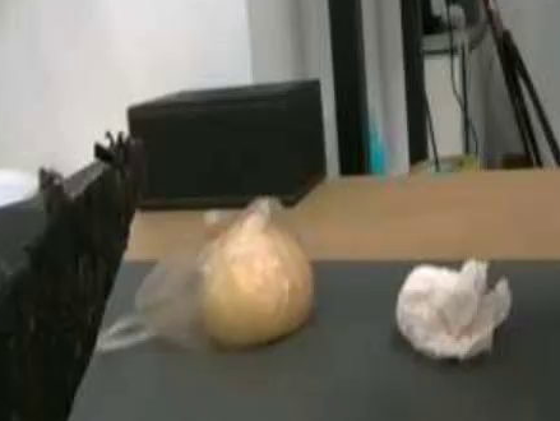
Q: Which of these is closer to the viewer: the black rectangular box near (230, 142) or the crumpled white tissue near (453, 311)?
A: the crumpled white tissue
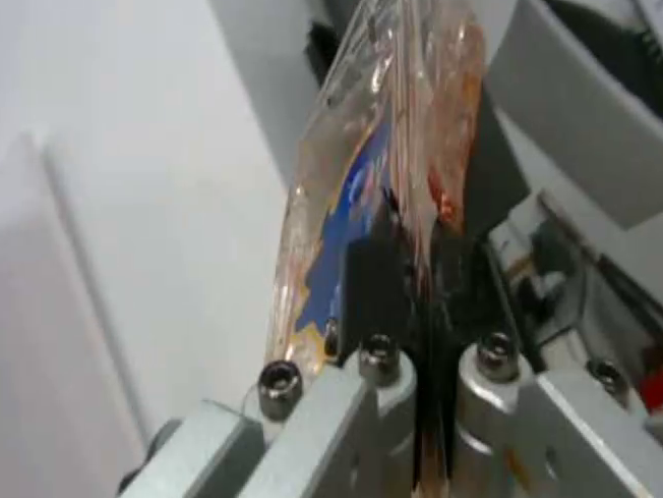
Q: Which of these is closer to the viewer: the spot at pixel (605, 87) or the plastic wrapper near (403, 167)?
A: the plastic wrapper near (403, 167)
